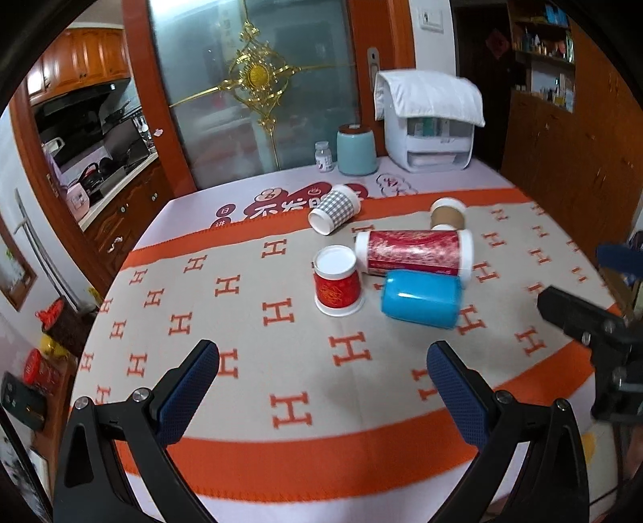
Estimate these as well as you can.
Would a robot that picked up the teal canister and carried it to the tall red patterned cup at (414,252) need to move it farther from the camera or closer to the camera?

Closer.

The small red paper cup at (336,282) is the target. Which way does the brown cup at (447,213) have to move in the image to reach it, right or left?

Left.

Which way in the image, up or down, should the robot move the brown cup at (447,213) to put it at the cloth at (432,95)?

Up.

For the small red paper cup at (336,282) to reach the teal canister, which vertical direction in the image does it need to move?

Up.

